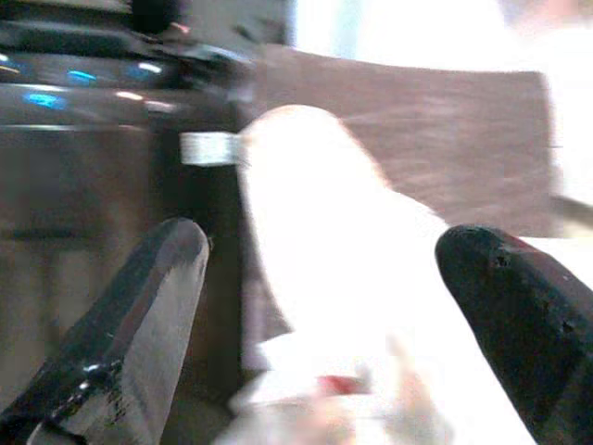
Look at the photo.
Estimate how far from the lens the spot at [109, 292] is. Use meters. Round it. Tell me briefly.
From the lens, the spot at [109, 292] is about 0.07 meters away.
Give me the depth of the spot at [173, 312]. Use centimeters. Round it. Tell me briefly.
Seen from the camera, the spot at [173, 312] lies at a depth of 7 centimeters.
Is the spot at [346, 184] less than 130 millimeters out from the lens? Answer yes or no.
no
